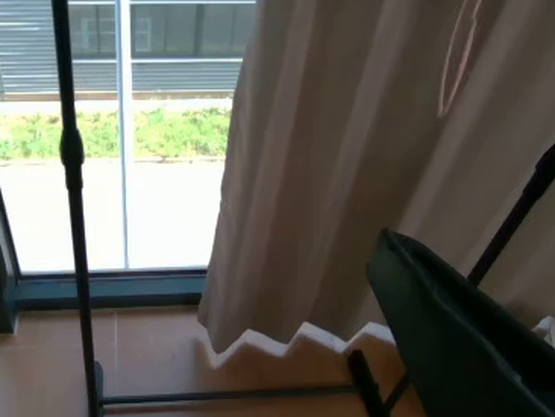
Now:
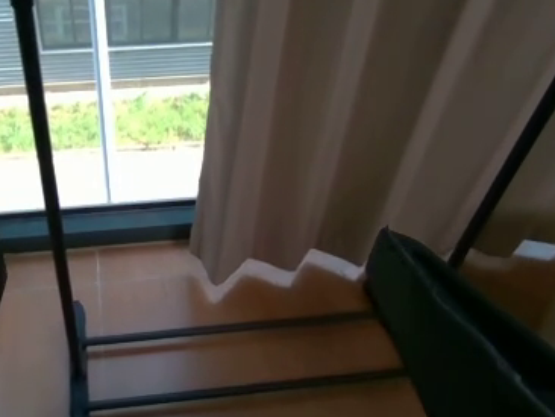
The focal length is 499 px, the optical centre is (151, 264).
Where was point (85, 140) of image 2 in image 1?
[104, 150]
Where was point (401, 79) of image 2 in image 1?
[408, 163]
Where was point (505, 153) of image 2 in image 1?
[495, 228]
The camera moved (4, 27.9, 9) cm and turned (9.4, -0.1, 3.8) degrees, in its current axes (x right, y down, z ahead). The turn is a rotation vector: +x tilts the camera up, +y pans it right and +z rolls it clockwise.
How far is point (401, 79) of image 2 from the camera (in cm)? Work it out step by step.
Match in image 1: (408, 163)
Lens distortion: small
With the camera's turn undone = (408, 163) rotated by (-9.4, 0.1, -3.8) degrees = (399, 230)
Disparity in y = 230 - 79 = 151 px
Pixels from centre = 230 - 264 = -34 px
Depth = (focal length × move down - pixels from centre × move ahead) / disparity = (499 × 27.9 - (-34) × 9) / 151 = (13922.1 - (-306)) / 151 = 14228.1 / 151 = 94.2 cm
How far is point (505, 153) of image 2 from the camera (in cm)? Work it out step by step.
Match in image 1: (495, 228)
Lens distortion: too large to triangulate
Depth by eye ≈ 102.5 cm
